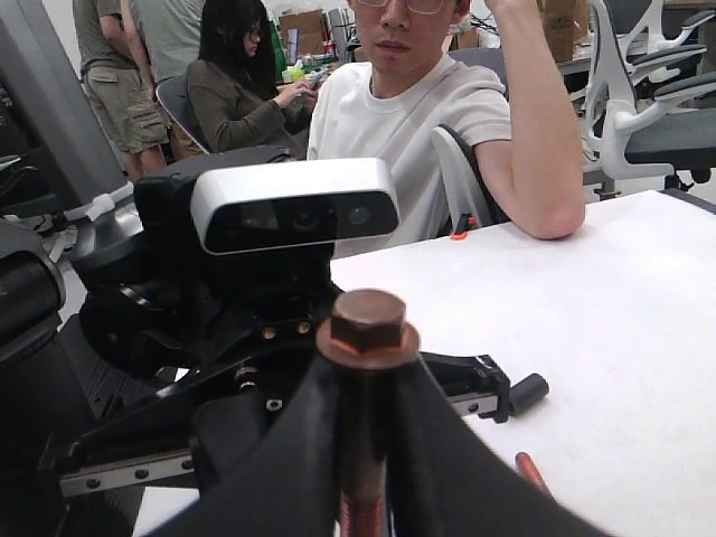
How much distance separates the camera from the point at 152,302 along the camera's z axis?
0.249 meters

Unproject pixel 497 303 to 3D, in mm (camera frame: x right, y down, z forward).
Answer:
(125, 55, 511)

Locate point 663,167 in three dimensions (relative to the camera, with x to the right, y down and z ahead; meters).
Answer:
(0.954, -0.248, 1.748)

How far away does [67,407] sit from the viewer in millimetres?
387

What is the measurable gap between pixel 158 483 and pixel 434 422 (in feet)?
0.457

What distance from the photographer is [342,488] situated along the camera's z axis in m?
0.104

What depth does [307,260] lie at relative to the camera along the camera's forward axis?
0.678 feet

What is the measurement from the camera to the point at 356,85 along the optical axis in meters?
0.827

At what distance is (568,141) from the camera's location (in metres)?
0.584

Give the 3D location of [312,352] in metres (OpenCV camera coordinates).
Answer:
(-0.018, 0.037, 0.188)

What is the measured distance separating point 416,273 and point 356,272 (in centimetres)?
7.2

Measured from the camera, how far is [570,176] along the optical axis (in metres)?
0.586

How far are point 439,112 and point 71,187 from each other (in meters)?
0.530

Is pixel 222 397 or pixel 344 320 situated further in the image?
pixel 222 397

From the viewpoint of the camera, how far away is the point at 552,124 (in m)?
0.578

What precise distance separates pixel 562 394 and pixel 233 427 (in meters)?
0.295

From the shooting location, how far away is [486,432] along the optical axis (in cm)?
36.9

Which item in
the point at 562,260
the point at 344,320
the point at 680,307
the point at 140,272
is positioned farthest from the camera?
the point at 562,260

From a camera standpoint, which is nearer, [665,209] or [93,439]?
[93,439]

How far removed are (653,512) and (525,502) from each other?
292 millimetres

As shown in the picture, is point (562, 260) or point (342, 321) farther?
point (562, 260)

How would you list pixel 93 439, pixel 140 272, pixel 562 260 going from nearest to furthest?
1. pixel 93 439
2. pixel 140 272
3. pixel 562 260

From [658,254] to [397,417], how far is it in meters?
0.539
